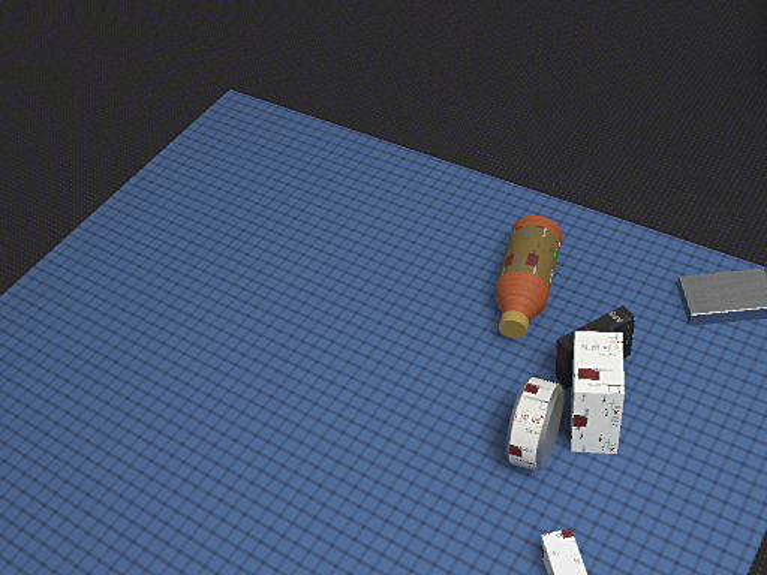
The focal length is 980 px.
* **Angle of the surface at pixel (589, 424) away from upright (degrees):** 0°
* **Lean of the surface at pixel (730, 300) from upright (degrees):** 90°
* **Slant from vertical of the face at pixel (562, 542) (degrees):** 90°
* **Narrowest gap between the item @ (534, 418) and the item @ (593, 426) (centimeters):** 0.8 cm
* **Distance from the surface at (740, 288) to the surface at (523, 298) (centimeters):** 23.5 cm
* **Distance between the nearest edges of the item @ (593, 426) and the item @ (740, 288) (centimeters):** 12.2 cm
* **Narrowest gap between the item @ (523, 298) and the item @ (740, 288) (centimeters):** 13.2 cm
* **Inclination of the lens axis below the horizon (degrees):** 48°
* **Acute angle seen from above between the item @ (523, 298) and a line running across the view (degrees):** 74°
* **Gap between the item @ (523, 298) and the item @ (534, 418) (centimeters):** 8.1 cm
